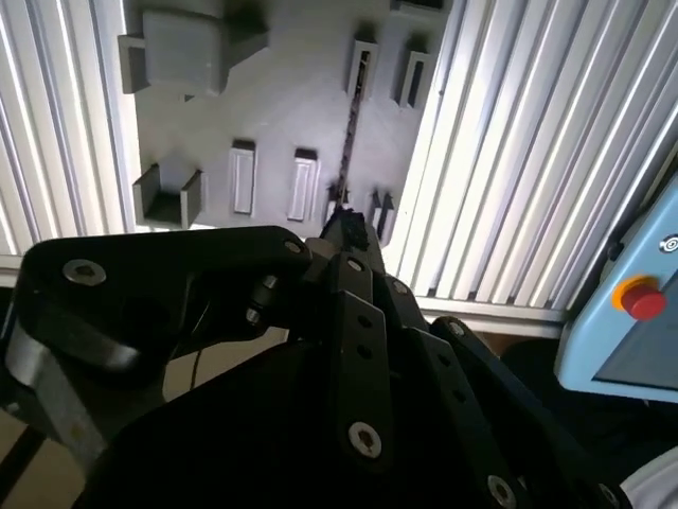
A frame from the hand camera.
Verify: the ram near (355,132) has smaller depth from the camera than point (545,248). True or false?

True.

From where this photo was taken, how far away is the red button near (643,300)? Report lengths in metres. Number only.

0.332

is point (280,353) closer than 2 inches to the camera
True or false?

False.

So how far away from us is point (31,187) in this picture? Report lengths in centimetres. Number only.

33.6

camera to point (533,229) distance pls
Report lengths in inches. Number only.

14.4

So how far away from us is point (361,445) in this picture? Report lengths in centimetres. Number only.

6.2

